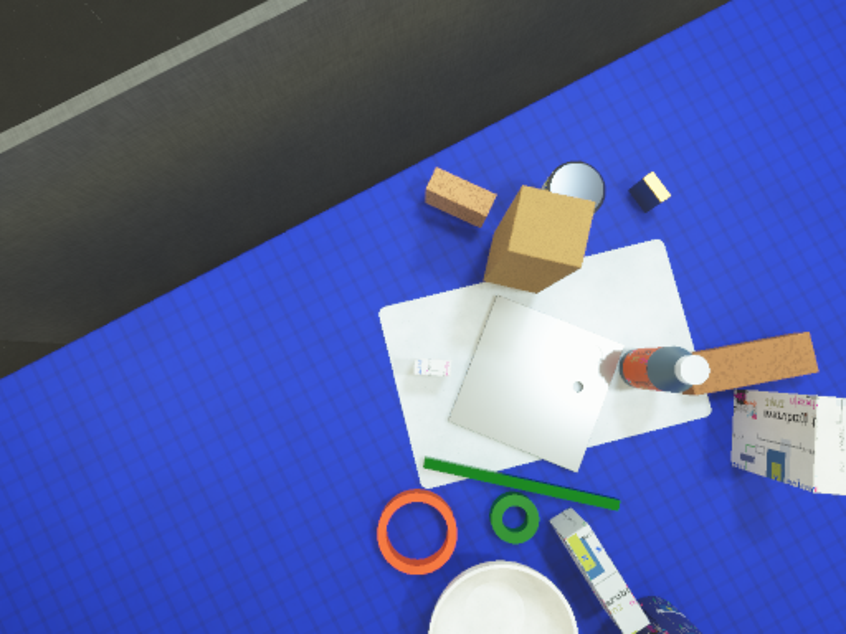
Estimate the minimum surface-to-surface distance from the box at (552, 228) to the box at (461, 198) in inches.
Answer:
about 0.7 inches
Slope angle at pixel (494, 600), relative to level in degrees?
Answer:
about 0 degrees
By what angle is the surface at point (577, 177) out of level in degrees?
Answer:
about 0 degrees
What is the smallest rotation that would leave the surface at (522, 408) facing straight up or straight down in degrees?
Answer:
about 0 degrees
